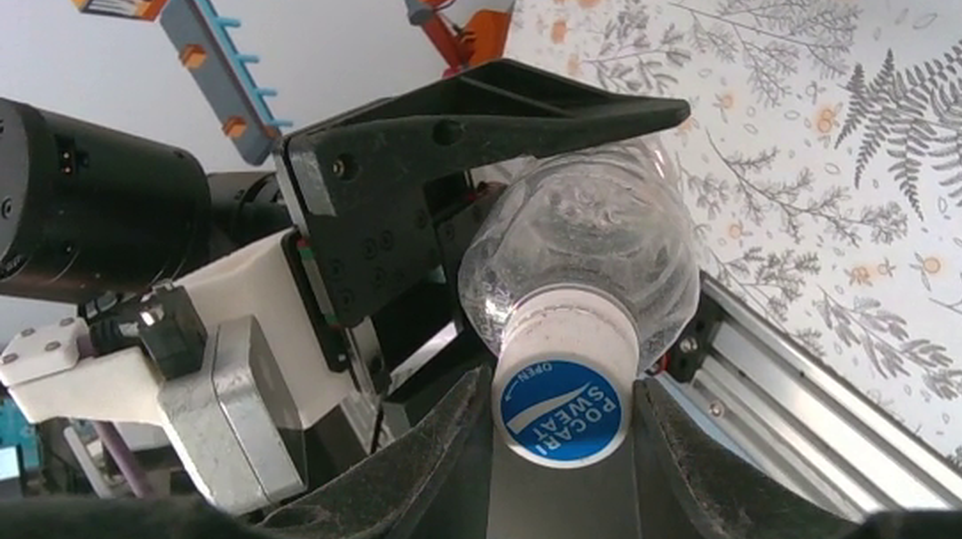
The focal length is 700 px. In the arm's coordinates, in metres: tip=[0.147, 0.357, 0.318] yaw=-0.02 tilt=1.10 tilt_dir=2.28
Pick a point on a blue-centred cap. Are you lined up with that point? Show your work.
Blue-centred cap: pixel (563, 392)
Where the gripper would land if it went straight down: (563, 386)
Offset right in the image ≈ 0.007 m
Offset up in the image ≈ 0.001 m
Image right, in the arm's axes = (cos(yaw), sin(yaw)) = (cos(-0.02), sin(-0.02)) = (1.000, -0.020)
Image up, in the arm's axes = (-sin(yaw), cos(yaw)) = (0.020, 1.000)
Move = offset right × image right + offset up × image up = 0.007 × (1.000, -0.020) + 0.001 × (0.020, 1.000) = (0.007, 0.001) m
Goal = tip + move = (0.147, 0.357) + (0.007, 0.001) = (0.154, 0.358) m
Distance to move = √(0.007² + 0.001²) = 0.007 m
Lined up (within 0.02 m)? 0.007 < 0.02, so yes
